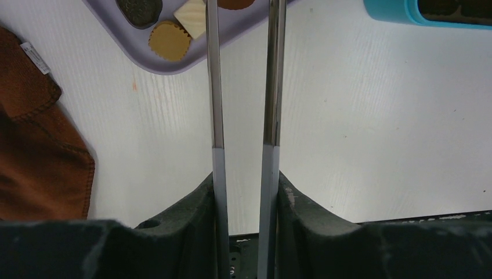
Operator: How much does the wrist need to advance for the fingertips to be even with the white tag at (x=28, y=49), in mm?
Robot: 95 millimetres
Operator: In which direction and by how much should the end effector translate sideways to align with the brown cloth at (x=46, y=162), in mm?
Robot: 178 millimetres left
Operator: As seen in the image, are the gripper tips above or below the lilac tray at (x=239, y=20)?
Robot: Below
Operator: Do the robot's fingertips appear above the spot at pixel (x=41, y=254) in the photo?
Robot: Yes
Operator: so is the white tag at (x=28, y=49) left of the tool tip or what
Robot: Yes
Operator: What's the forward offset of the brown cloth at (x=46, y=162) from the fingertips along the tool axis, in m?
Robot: 0.046 metres
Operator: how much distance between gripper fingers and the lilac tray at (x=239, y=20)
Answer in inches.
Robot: 5.0 inches
